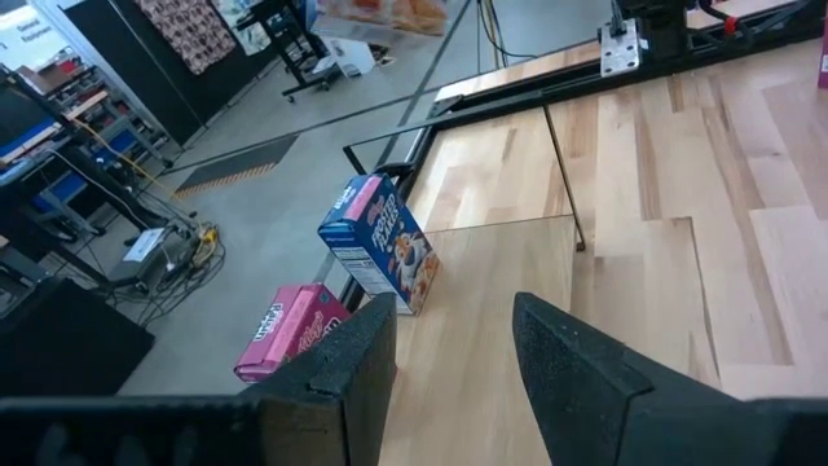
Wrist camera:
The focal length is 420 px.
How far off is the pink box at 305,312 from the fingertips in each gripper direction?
Seen from the gripper's frame, the fingertips reach the pink box at 305,312 by moving 8.7 cm left, 9.0 cm down and 15.4 cm forward.

